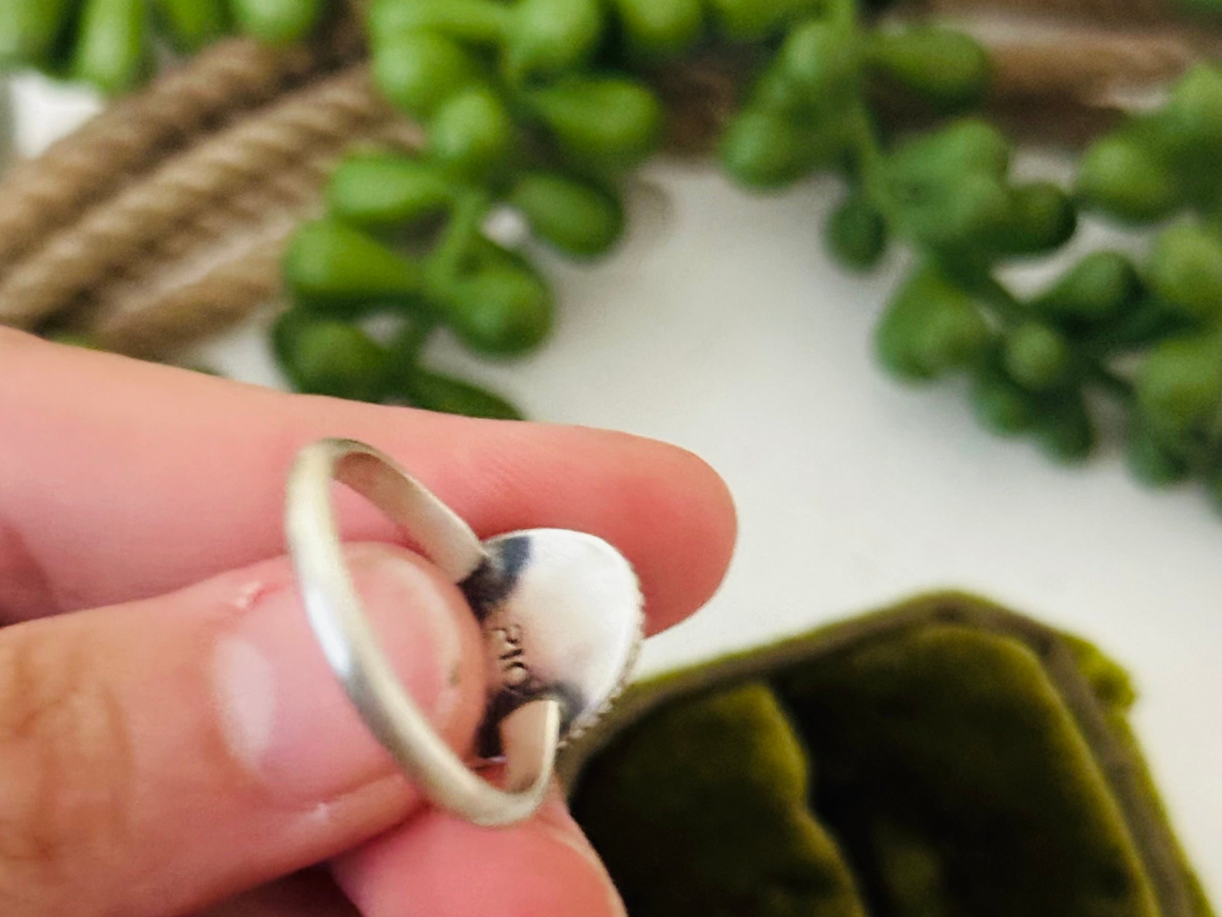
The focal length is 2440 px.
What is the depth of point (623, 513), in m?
0.14
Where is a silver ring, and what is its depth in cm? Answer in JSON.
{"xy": [514, 606], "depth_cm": 12.9}
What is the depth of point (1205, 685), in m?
0.19
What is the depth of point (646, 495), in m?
0.14
